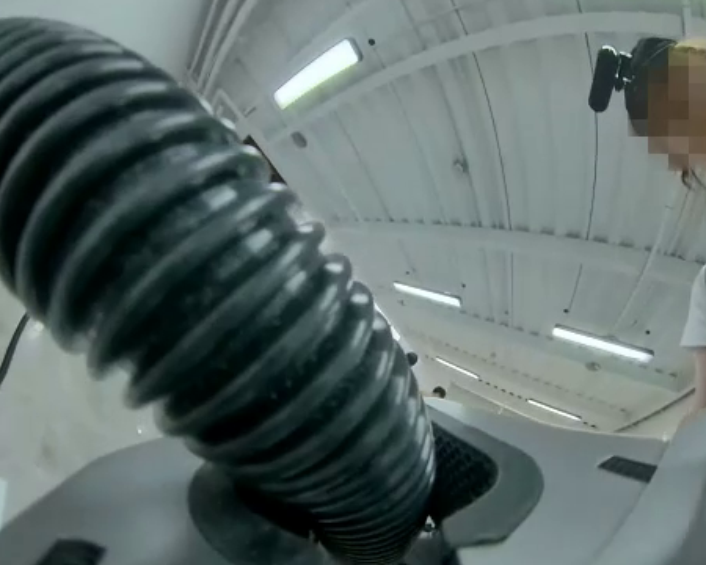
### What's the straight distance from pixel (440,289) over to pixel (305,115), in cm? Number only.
315.7

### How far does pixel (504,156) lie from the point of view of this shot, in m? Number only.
1.555

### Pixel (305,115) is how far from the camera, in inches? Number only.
88.8

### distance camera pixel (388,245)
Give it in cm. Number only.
373.3

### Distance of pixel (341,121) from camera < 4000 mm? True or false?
True.

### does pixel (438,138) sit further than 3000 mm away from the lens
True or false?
False.

